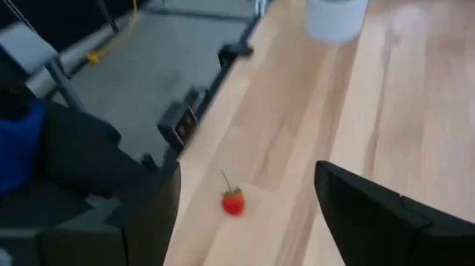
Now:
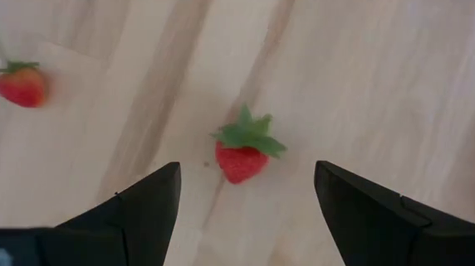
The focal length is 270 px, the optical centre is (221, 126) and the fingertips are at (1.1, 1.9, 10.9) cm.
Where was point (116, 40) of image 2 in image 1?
[279, 180]
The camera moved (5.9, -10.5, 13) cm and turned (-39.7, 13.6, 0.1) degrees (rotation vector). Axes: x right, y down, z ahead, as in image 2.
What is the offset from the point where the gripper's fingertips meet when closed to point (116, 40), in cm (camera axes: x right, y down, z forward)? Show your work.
Match in image 1: (279, 180)
Lens distortion: small
With the camera's turn undone = (279, 180) rotated by (39.7, -13.6, -0.1) degrees = (214, -20)
Disparity in x = 214 - 116 = 98 px
Pixels from centre = 214 - 221 = -7 px
Depth = (focal length * move right - pixels from centre * move ahead) / disparity = (270 * 5.9 - (-7) * 13) / 98 = (1593 - (-91)) / 98 = 1684 / 98 = 17.2 cm
Right of the camera = (x - centre x) * depth / focal length = (116 - 221) * 17.2 / 270 = -6.7 cm
Down from the camera = (y - centre y) * depth / focal length = (40 - 126) * 17.2 / 270 = -5.5 cm
From the fingertips = (right, down, depth) - fingertips = (-6.7, -5.5, 17.2) - (1.1, 1.9, 10.9) = (-7.8, -7.4, 6.3) cm
Between the fingers? no
